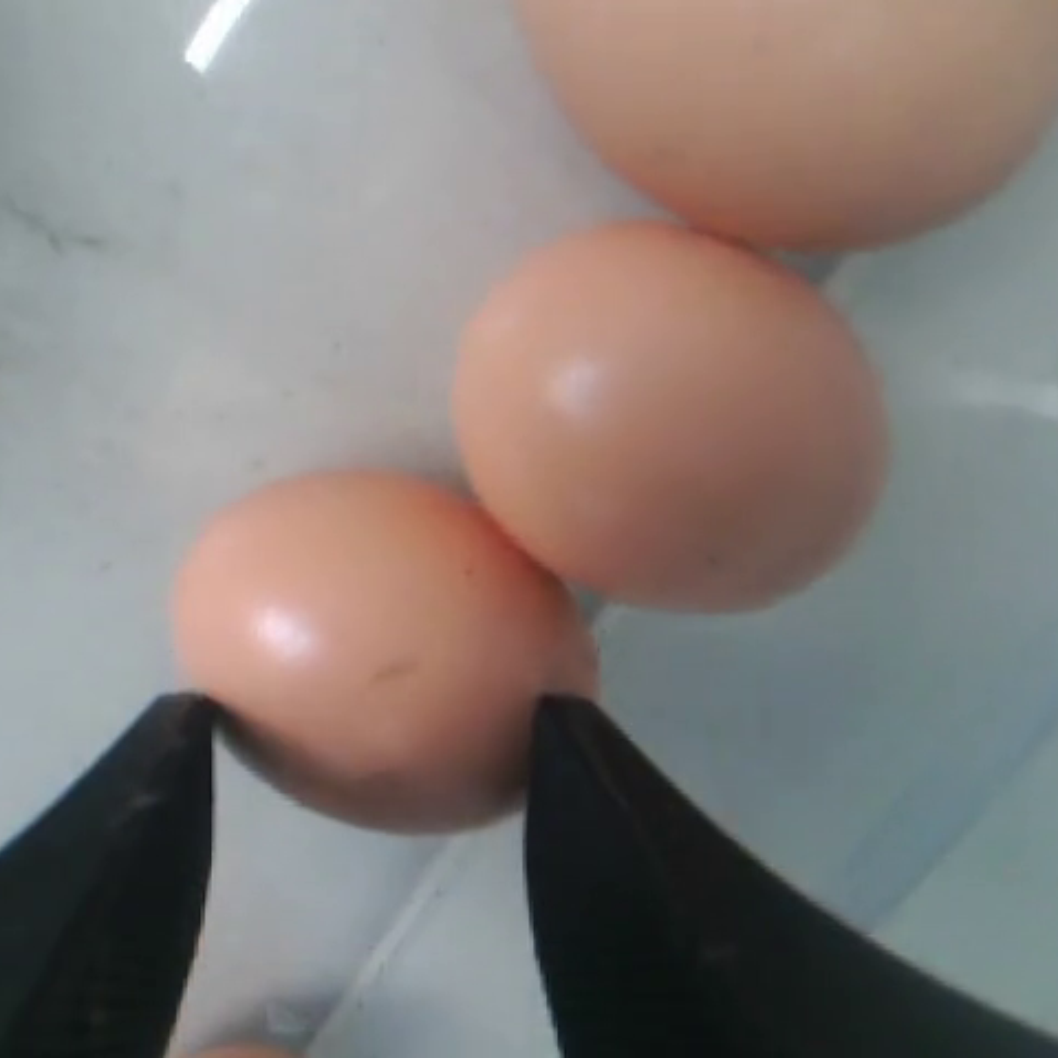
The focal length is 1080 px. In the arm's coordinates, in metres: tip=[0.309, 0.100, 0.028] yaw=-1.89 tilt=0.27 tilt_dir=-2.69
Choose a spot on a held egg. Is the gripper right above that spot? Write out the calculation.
Held egg: pixel (369, 640)
Going straight down, the gripper lands at: (378, 771)
Gap right in the image ≈ -0.001 m
Gap up in the image ≈ 0.016 m
Image right, in the arm's axes = (cos(yaw), sin(yaw)) = (cos(-1.89), sin(-1.89)) = (-0.314, -0.949)
Image up, in the arm's axes = (-sin(yaw), cos(yaw)) = (0.949, -0.314)
Move = gap right × image right + gap up × image up = -0.001 × (-0.314, -0.949) + 0.016 × (0.949, -0.314) = (0.015, -0.004) m
Target = tip + move = (0.309, 0.100) + (0.015, -0.004) = (0.324, 0.096) m
Distance to move = √(0.015² + (-0.004)²) = 0.016 m
Lined up (within 0.02 m)? 0.016 < 0.02, so yes
